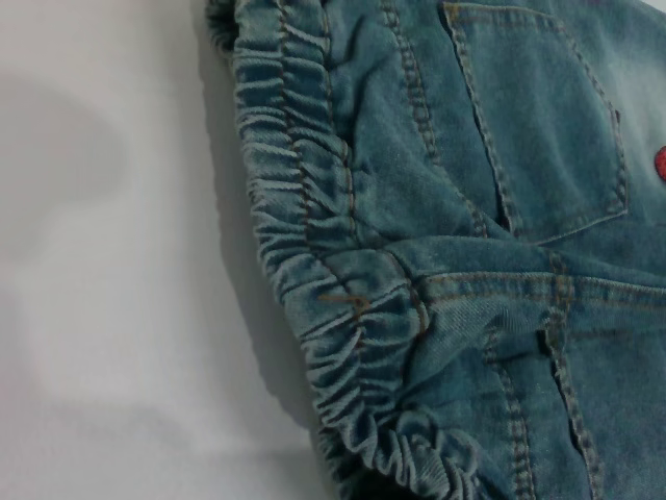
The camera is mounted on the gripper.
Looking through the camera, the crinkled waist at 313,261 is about 0.230 m away.
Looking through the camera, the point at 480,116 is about 0.333 m away.
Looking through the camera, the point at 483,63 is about 0.346 m away.
